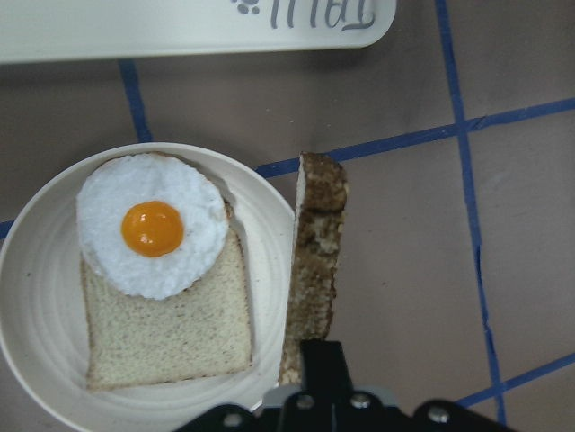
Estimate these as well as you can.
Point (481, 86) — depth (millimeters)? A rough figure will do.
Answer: 343 mm
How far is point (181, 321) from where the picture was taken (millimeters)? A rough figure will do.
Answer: 278 mm
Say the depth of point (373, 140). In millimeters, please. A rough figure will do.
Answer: 322 mm
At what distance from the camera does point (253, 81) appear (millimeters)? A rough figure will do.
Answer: 294 mm
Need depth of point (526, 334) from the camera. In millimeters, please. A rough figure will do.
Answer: 379 mm
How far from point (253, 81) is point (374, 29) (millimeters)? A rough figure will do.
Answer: 100 mm
